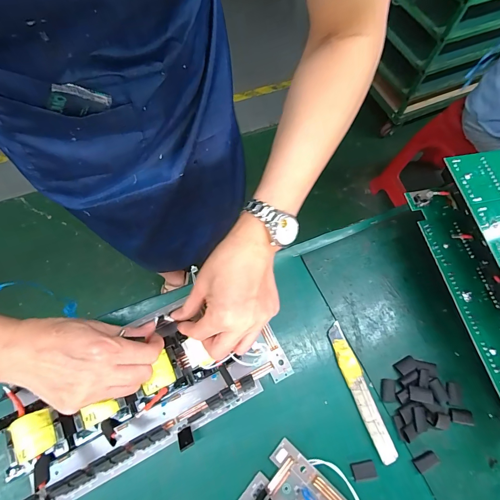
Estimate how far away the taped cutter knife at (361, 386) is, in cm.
35.9
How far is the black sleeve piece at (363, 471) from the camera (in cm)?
32.9
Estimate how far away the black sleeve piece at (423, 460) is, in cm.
33.2
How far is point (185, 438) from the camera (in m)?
0.31
